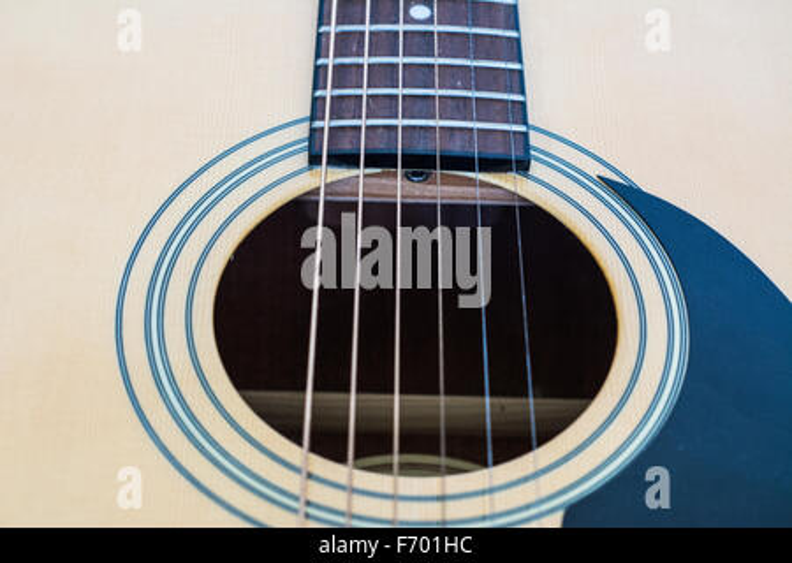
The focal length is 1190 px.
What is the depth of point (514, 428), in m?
0.322
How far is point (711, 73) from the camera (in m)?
0.298
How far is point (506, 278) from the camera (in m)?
0.338
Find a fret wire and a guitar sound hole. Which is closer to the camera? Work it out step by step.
Fret wire: pixel (425, 94), depth: about 28.7 cm
Guitar sound hole: pixel (465, 426), depth: about 32.9 cm
Comparison: 28.7 < 32.9
Answer: fret wire
